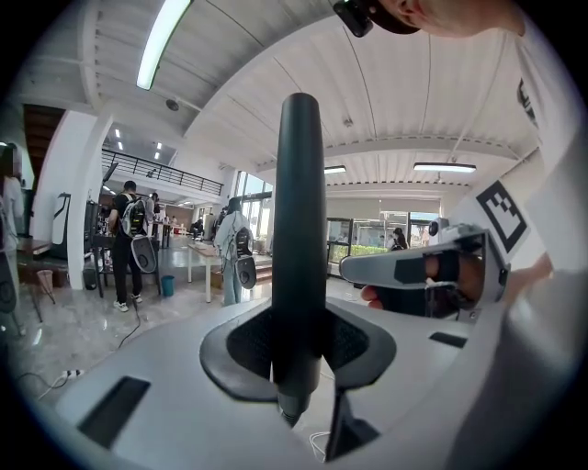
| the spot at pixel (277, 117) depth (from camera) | 171 cm |
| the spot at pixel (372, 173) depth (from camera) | 300 cm |
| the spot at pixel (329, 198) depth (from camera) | 443 cm |
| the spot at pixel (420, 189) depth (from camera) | 279 cm |
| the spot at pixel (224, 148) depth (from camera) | 253 cm |
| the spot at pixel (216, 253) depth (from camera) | 192 cm |
